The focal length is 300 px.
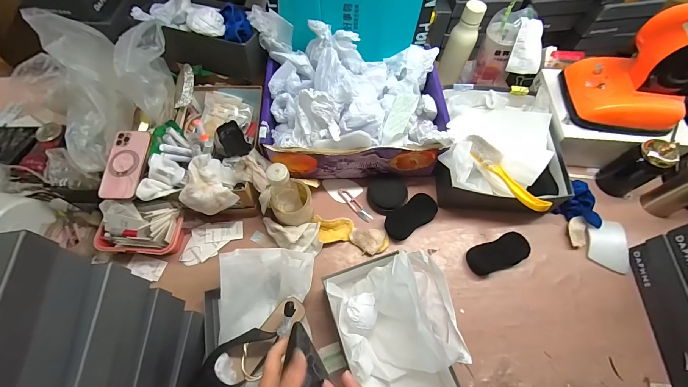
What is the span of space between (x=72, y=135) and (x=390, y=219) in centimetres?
66.4

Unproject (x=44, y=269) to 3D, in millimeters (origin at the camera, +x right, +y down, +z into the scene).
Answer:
(-303, 77, 304)

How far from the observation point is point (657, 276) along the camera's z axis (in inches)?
23.15

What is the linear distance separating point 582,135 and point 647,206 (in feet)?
0.814

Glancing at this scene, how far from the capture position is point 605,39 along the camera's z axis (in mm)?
859

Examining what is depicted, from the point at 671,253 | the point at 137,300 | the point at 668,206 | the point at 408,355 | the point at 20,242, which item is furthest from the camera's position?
the point at 668,206

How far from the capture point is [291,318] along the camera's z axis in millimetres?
514

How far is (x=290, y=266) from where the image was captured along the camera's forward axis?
1.804 ft

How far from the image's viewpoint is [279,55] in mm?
708

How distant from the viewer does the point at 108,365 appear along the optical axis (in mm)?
348

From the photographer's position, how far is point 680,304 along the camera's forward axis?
0.545 m

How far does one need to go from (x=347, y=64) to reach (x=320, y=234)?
0.387m

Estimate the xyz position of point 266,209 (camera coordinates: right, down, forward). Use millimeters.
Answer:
(-169, 35, 658)

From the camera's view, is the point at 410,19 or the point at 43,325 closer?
the point at 43,325

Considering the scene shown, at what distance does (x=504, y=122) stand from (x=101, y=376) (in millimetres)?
877

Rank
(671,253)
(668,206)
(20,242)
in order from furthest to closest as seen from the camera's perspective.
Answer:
(668,206) → (671,253) → (20,242)

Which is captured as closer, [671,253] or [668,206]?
[671,253]

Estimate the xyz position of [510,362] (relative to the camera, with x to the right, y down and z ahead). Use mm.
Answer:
(309, 316, 560)

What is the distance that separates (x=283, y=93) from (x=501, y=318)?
2.134 ft

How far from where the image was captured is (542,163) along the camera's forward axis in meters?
0.664

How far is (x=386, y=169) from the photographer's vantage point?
702 mm

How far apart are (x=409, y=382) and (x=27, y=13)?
90.0 centimetres
